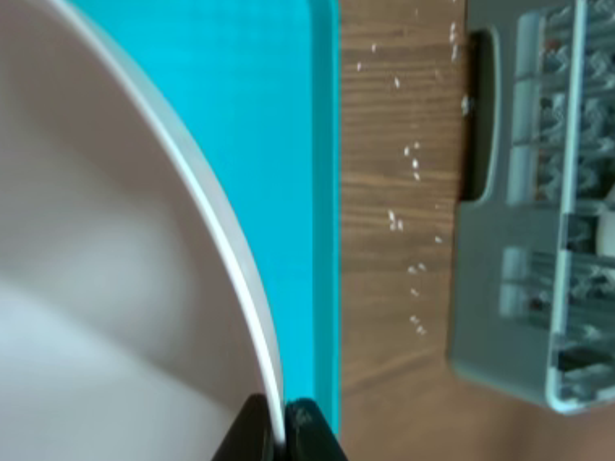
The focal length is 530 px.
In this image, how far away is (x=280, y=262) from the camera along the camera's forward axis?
1.329ft

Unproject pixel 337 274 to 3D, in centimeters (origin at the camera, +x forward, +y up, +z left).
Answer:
(41.6, -3.4, -2.3)

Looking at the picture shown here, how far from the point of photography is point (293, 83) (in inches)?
15.50

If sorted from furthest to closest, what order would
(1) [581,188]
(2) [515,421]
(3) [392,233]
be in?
1. (2) [515,421]
2. (1) [581,188]
3. (3) [392,233]

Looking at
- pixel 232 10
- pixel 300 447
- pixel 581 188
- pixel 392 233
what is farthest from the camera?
pixel 581 188

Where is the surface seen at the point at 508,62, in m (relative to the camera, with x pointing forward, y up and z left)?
(0.444, 0.139, -0.166)

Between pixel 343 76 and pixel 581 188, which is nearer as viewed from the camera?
pixel 343 76

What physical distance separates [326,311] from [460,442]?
0.758ft

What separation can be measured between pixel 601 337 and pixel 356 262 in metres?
0.276

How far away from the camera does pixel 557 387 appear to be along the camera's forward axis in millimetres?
431

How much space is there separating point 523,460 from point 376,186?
367mm

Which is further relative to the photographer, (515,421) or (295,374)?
(515,421)

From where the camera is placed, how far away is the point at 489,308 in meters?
0.470

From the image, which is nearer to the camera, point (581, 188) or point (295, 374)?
point (295, 374)

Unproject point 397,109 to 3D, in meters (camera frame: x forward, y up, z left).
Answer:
(0.448, 0.102, -0.075)

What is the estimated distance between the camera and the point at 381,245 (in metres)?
0.456

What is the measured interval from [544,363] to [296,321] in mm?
201

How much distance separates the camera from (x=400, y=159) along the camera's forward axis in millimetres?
456

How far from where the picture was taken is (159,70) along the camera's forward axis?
0.343 m

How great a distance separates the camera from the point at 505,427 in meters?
0.563

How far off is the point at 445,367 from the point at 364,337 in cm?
10.6

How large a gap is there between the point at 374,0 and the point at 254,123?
14.8 centimetres

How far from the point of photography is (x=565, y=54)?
0.409 meters
